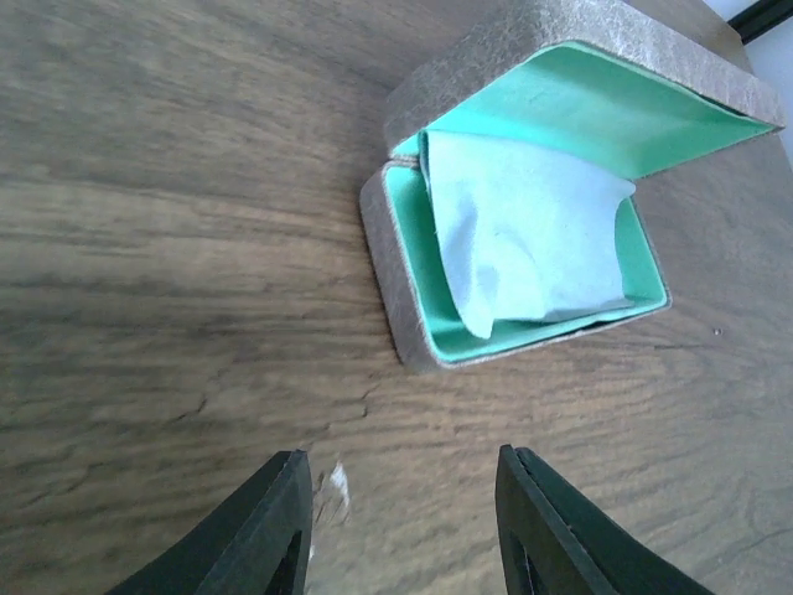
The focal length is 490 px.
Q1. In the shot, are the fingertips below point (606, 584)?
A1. No.

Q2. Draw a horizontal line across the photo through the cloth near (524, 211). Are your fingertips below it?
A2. Yes.

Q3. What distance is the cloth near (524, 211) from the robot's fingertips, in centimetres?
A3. Approximately 11.7 cm.

